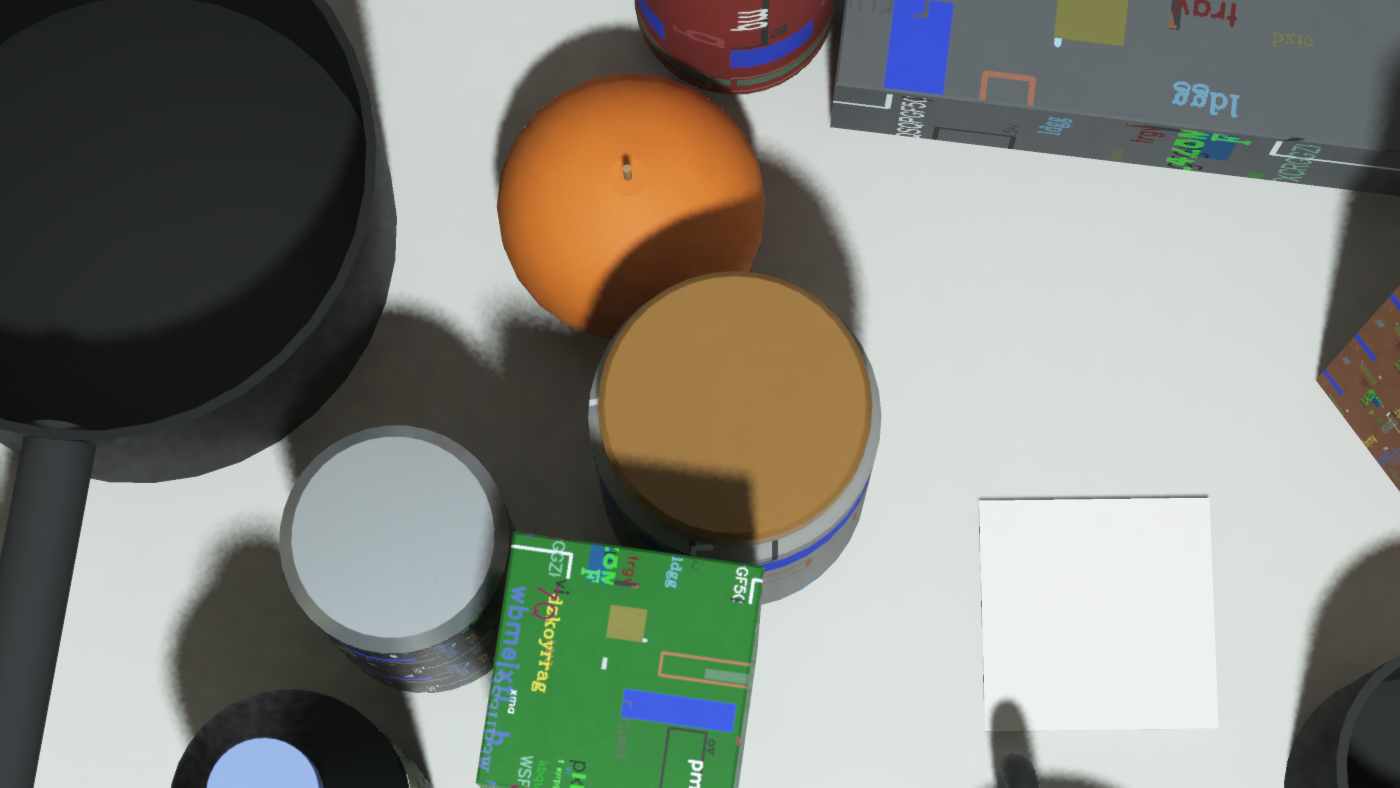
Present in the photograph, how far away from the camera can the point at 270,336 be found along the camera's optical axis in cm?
113.0

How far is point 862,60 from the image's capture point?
1095 millimetres

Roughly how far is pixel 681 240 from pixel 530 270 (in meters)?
0.05

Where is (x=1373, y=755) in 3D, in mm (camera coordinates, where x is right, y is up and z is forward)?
(212, -114, 1103)

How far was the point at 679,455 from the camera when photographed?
99.1 cm

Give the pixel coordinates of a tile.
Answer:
(1097, 615)

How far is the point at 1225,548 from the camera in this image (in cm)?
111.9

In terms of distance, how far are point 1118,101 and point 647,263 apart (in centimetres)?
15.8

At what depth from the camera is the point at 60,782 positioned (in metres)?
1.11

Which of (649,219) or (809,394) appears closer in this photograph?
(809,394)

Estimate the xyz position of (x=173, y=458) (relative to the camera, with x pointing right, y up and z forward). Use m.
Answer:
(-0.163, -0.020, 1.084)

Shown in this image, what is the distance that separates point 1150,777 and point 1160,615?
0.168 feet

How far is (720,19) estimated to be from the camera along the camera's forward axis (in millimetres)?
1061

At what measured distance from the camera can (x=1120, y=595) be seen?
111.4 cm

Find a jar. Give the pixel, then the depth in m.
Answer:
(736, 427), 0.992 m

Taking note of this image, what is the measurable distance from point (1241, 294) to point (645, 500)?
24.8cm

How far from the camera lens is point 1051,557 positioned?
1116mm

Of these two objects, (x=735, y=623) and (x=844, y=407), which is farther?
(x=844, y=407)

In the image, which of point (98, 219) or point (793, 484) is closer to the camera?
point (793, 484)
